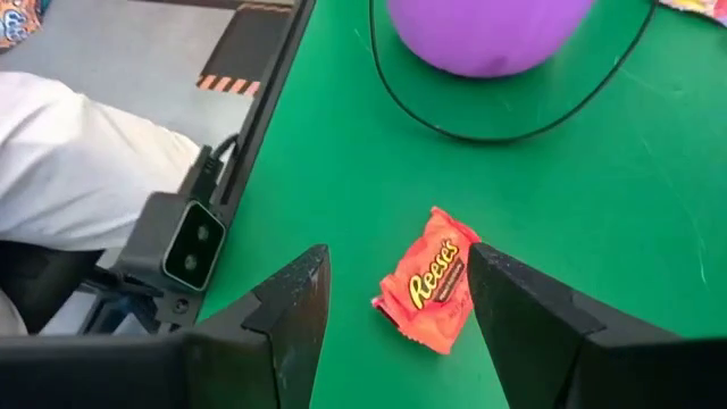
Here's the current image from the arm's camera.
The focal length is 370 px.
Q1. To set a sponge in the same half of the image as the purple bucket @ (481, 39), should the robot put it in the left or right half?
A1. right

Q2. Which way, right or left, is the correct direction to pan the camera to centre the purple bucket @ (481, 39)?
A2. right

